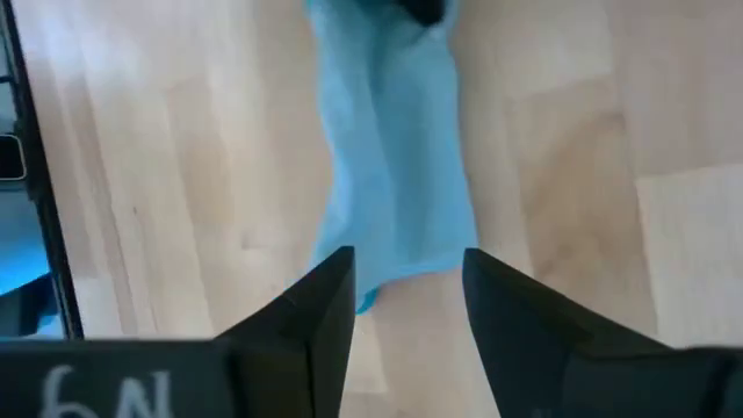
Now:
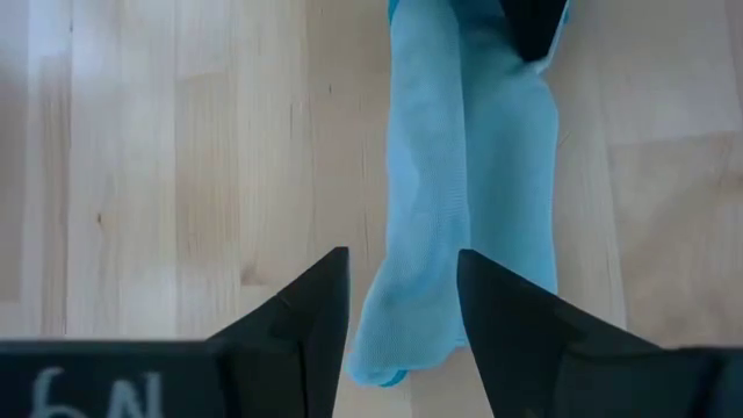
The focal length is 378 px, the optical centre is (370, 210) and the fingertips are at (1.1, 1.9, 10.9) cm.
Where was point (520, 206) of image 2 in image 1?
[431, 161]
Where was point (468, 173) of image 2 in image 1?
[384, 141]
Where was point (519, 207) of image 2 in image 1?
[430, 162]
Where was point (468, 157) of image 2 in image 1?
[382, 127]
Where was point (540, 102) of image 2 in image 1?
[438, 67]
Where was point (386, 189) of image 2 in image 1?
[329, 161]
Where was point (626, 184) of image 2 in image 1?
[523, 130]
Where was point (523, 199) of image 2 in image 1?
[433, 155]
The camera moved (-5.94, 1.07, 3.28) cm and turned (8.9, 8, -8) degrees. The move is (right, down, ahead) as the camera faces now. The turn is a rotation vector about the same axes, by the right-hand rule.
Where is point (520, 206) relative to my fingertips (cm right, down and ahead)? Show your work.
Match in image 1: (431, 161)
Lens distortion: small
With the camera's turn undone = (431, 161) rotated by (-8.9, -8, 8) degrees = (380, 225)
Parallax in x = 380 - 520 = -140 px
Pixels from centre = 380 - 370 = 10 px
Depth = (focal length * move right - pixels from centre * move ahead) / parallax = (378 * (-5.94) - 10 * 3.28) / (-140) = (-2245.32 - 32.8) / (-140) = -2278.12 / (-140) = 16.3 cm
Right of the camera = (x - centre x) * depth / focal length = (520 - 370) * 16.3 / 378 = 6.5 cm
Down from the camera = (y - centre y) * depth / focal length = (206 - 210) * 16.3 / 378 = -0.2 cm
Offset = (right, down, depth) - fingertips = (6.5, -0.2, 16.3) - (1.1, 1.9, 10.9) = (5.4, -2.1, 5.4) cm
Between the fingers? no
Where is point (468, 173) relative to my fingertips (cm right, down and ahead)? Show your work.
Match in image 1: (384, 141)
Lens distortion: small
With the camera's turn undone = (384, 141) rotated by (-8.9, -8, 8) degrees = (337, 199)
Parallax in x = 337 - 468 = -131 px
Pixels from centre = 337 - 370 = -33 px
Depth = (focal length * move right - pixels from centre * move ahead) / parallax = (378 * (-5.94) - (-33) * 3.28) / (-131) = (-2245.32 - (-108.24)) / (-131) = -2137.08 / (-131) = 16.3 cm
Right of the camera = (x - centre x) * depth / focal length = (468 - 370) * 16.3 / 378 = 4.2 cm
Down from the camera = (y - centre y) * depth / focal length = (173 - 210) * 16.3 / 378 = -1.6 cm
Offset = (right, down, depth) - fingertips = (4.2, -1.6, 16.3) - (1.1, 1.9, 10.9) = (3.1, -3.5, 5.4) cm
Between the fingers? no
